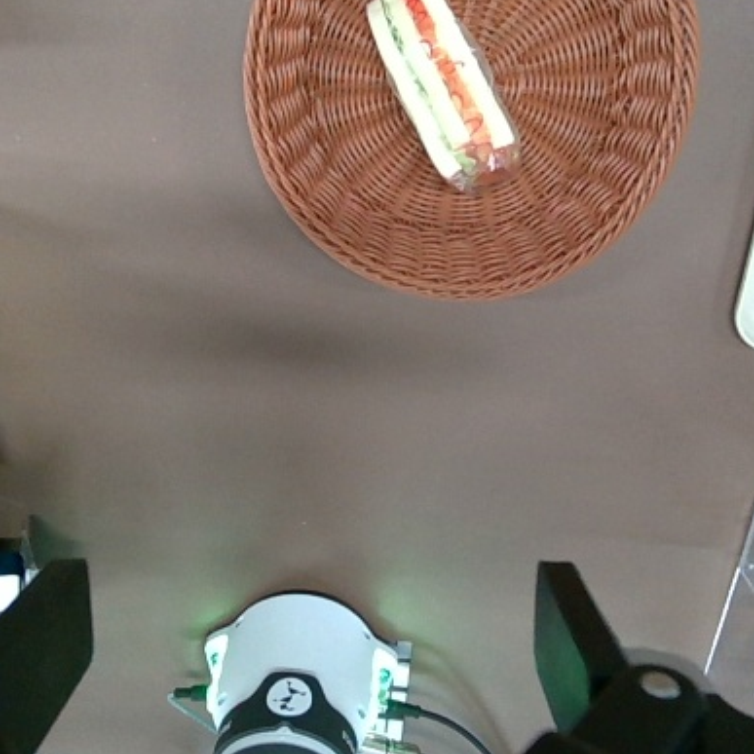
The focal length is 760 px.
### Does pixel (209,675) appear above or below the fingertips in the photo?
Pixel (209,675) appears below the fingertips in the photo.

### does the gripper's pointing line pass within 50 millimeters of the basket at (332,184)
No

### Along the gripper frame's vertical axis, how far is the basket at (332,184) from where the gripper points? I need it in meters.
Move the gripper 0.092 meters up.

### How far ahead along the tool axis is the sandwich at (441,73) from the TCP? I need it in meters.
0.315 meters.

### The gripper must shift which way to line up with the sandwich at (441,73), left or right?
Right, I think.

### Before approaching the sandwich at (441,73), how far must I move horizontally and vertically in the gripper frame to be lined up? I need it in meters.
It's 0.053 meters right and 0.155 meters up.

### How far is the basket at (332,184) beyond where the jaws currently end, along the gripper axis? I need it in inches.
The basket at (332,184): 16.0 inches.

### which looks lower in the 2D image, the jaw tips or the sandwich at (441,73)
In the 2D image, the jaw tips appear lower than the sandwich at (441,73).

